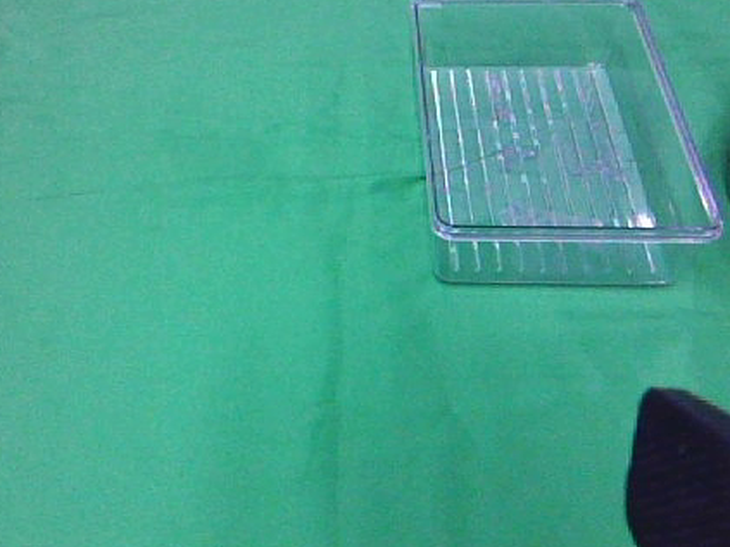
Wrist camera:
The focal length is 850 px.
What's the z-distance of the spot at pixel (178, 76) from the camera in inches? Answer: It's 21.0 inches away.
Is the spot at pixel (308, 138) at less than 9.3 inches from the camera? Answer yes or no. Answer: no
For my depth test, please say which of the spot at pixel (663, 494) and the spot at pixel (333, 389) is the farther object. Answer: The more distant is the spot at pixel (333, 389).
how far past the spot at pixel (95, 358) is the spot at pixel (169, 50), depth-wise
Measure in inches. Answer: That's about 5.5 inches.
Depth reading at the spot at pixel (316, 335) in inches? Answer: Close to 16.6 inches.
